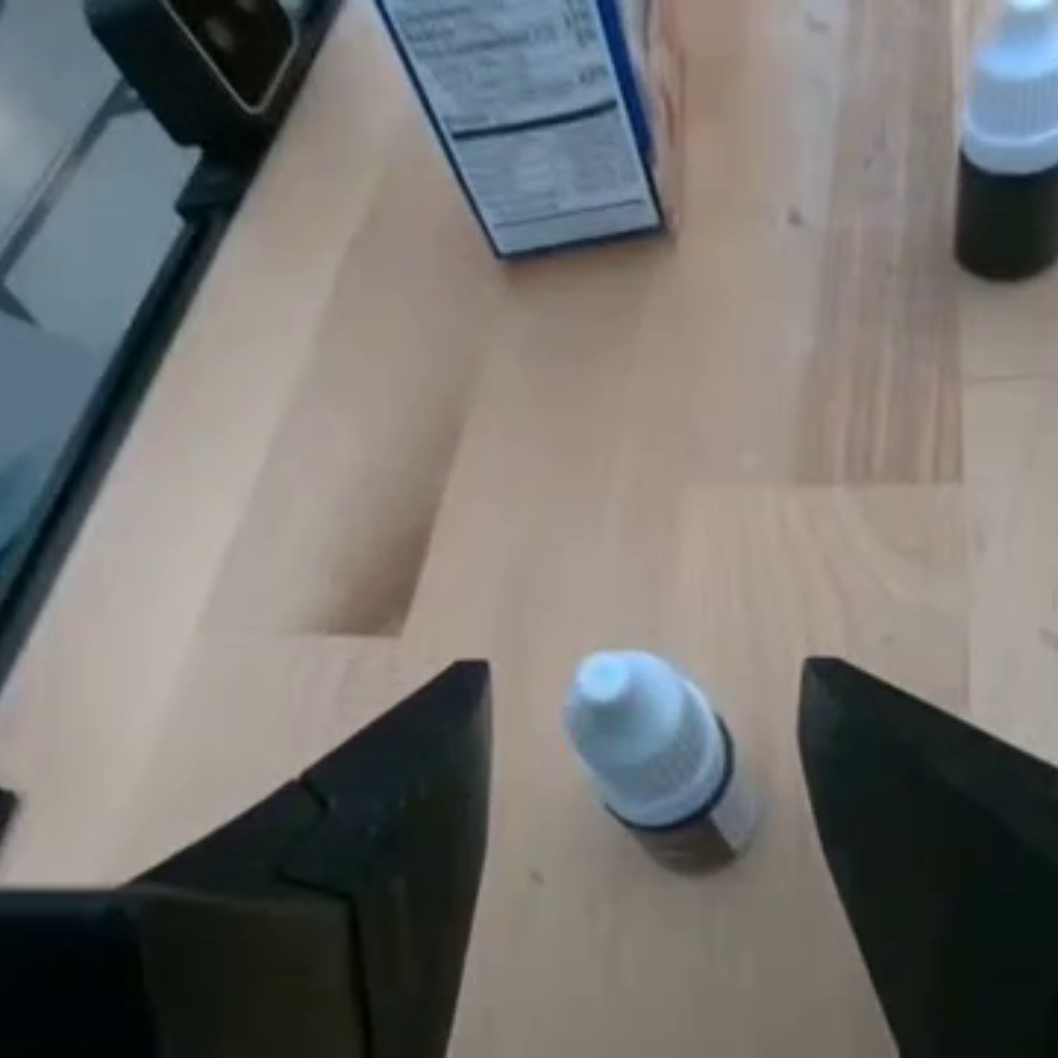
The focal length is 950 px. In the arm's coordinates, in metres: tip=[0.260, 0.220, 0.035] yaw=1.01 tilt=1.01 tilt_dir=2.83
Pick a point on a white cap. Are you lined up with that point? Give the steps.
White cap: pixel (656, 771)
Going straight down, the gripper lands at: (644, 698)
Error right in the picture ≈ -0.001 m
Error up in the picture ≈ -0.006 m
Picture right, in the arm's axes = (cos(yaw), sin(yaw)) = (cos(1.01), sin(1.01)) = (0.532, 0.847)
Picture up, in the arm's axes = (-sin(yaw), cos(yaw)) = (-0.847, 0.532)
Move = error right × picture right + error up × picture up = -0.001 × (0.532, 0.847) + (-0.006) × (-0.847, 0.532) = (0.005, -0.004) m
New position = tip + move = (0.260, 0.220) + (0.005, -0.004) = (0.265, 0.216) m
Distance to move = √(0.005² + (-0.004)²) = 0.006 m
Lined up (within 0.02 m)? 0.006 < 0.02, so yes
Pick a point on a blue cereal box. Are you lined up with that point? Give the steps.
Blue cereal box: pixel (521, 110)
Going straight down, the gripper lands at: (644, 698)
Error right in the picture ≈ -0.015 m
Error up in the picture ≈ 0.120 m
Picture right, in the arm's axes = (cos(yaw), sin(yaw)) = (cos(1.01), sin(1.01)) = (0.532, 0.847)
Picture up, in the arm's axes = (-sin(yaw), cos(yaw)) = (-0.847, 0.532)
Move = error right × picture right + error up × picture up = -0.015 × (0.532, 0.847) + 0.120 × (-0.847, 0.532) = (-0.110, 0.051) m
New position = tip + move = (0.260, 0.220) + (-0.110, 0.051) = (0.150, 0.271) m
Distance to move = √((-0.110)² + 0.051²) = 0.121 m
Lined up (within 0.02 m)? 0.121 ≥ 0.02, so no
